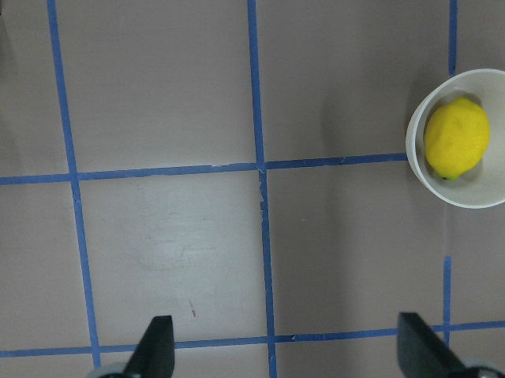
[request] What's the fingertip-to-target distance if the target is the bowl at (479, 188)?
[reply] around 38.6cm
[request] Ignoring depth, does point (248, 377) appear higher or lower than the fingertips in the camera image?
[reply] lower
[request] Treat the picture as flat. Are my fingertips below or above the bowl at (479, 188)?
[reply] below
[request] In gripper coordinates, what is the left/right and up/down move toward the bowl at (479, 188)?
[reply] right by 25.6cm, up by 2.8cm
